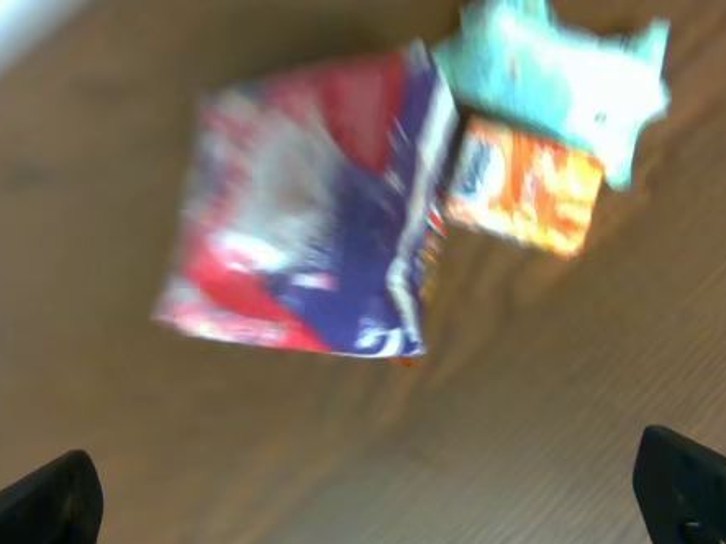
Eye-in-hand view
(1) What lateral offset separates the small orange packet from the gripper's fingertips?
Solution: 3.8 in to the right, more or less.
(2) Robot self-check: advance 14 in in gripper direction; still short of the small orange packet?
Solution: no
